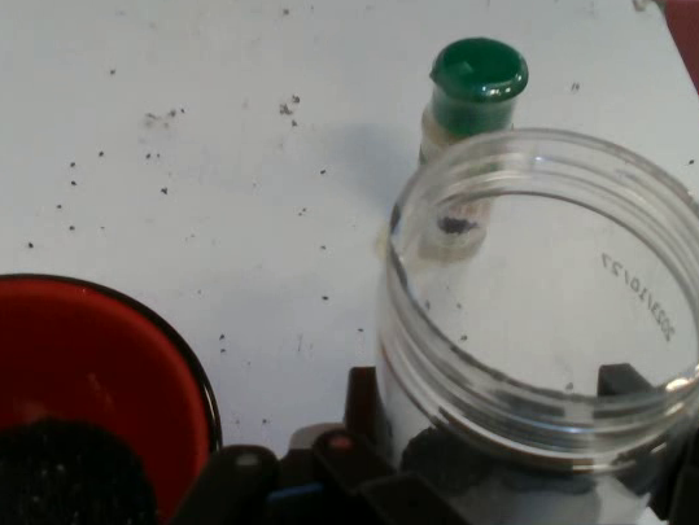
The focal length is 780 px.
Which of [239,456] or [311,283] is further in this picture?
[311,283]

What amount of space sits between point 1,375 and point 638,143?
1.084 feet

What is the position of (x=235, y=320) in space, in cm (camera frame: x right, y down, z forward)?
(-5.1, 2.6, 35.0)

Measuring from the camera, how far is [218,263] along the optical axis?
14.58 inches

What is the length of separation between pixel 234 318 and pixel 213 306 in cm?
1.2

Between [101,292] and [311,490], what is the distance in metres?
0.17

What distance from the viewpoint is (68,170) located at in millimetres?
407

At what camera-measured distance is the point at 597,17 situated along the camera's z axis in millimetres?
495

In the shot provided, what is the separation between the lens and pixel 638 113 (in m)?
0.44

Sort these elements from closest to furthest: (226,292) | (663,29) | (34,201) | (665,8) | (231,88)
(226,292) → (34,201) → (231,88) → (663,29) → (665,8)

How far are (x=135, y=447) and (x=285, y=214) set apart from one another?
0.14 m

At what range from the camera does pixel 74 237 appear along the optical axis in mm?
379

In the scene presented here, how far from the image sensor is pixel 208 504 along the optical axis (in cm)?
11.9

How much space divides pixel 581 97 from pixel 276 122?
172 mm

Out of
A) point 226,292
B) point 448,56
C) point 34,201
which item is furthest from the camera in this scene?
point 34,201

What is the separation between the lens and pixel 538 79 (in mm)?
457

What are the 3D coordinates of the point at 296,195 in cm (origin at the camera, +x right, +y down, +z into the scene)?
(-2.7, -3.4, 39.8)

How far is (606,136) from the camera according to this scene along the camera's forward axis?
42.6cm

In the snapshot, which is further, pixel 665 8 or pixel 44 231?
pixel 665 8

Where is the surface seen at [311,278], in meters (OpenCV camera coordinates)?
(-0.018, 0.007, 0.365)

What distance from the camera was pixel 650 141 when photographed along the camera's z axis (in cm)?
42.5

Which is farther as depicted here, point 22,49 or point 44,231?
point 22,49

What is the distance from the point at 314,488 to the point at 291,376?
200 mm
